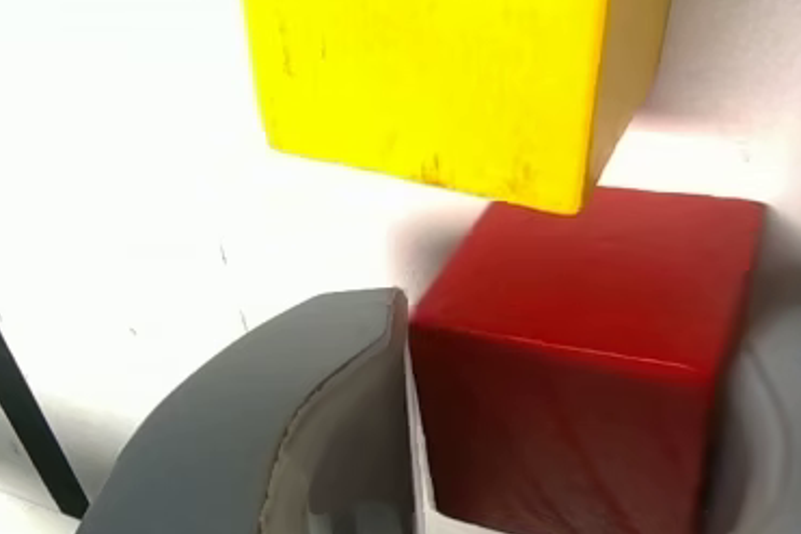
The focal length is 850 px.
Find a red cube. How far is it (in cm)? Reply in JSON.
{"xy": [594, 375], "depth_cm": 10.0}
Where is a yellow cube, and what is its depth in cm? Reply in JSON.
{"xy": [447, 18], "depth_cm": 8.2}
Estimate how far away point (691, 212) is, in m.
0.12
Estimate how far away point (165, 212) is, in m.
0.18
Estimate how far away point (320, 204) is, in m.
0.16
